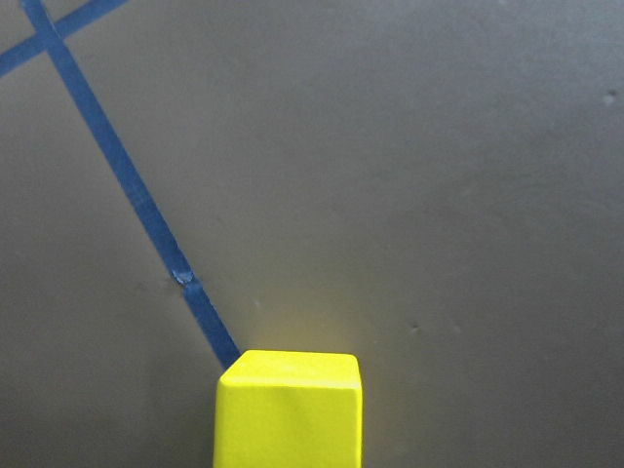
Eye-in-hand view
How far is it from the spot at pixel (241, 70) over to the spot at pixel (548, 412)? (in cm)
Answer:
Approx. 20.4 cm.
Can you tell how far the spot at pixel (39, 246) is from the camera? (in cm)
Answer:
Approx. 20.9 cm.
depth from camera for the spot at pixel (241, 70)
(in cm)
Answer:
Approx. 21.0 cm.
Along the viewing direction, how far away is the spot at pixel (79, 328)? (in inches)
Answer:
Approx. 8.1 in.
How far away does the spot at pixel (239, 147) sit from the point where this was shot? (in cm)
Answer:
Approx. 20.8 cm.
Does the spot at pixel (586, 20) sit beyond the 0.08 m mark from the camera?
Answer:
Yep.
